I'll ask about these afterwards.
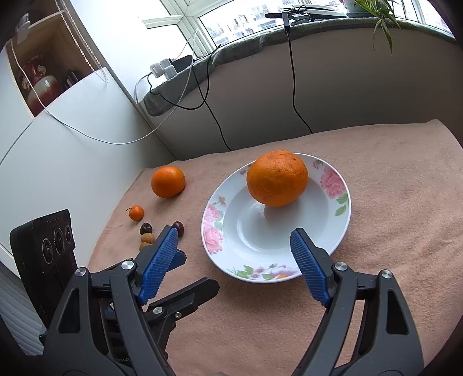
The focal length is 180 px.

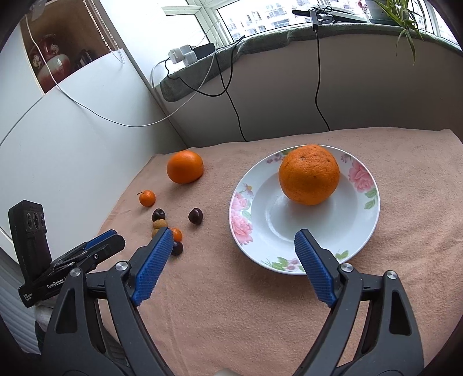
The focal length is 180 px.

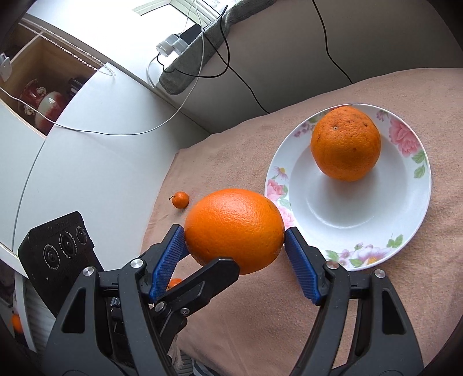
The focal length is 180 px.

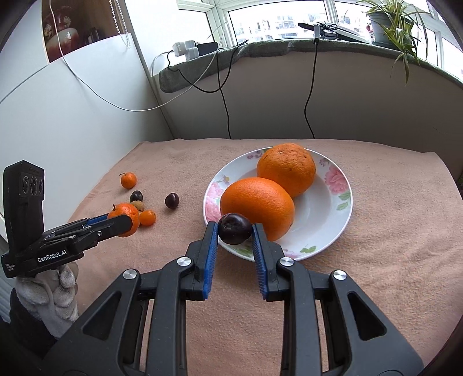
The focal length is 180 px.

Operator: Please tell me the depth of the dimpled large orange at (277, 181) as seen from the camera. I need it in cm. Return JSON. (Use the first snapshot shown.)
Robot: {"answer_cm": 17.9}
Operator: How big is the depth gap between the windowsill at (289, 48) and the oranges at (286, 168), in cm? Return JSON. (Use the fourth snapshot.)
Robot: {"answer_cm": 11.5}
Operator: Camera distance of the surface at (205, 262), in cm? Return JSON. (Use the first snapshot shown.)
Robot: {"answer_cm": 21.9}
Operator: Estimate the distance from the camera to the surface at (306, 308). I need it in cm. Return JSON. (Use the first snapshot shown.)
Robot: {"answer_cm": 12.6}
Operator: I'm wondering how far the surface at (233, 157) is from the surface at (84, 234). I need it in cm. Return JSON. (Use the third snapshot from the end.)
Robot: {"answer_cm": 42.1}
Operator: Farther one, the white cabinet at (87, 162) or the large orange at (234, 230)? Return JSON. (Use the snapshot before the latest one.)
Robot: {"answer": "white cabinet"}
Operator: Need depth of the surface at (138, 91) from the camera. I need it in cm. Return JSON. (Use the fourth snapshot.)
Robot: {"answer_cm": 47.4}
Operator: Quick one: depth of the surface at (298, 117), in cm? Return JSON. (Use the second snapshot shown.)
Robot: {"answer_cm": 41.2}
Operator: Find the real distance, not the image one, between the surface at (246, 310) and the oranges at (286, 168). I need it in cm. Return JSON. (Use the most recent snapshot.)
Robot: {"answer_cm": 15.2}
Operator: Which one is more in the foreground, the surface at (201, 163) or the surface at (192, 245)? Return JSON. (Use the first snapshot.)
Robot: {"answer": "surface at (192, 245)"}
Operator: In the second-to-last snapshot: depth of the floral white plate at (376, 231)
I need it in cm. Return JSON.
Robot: {"answer_cm": 11.0}
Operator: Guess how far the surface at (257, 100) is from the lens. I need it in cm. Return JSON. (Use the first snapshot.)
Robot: {"answer_cm": 39.9}
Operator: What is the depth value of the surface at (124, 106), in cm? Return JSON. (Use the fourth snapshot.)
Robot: {"answer_cm": 43.6}
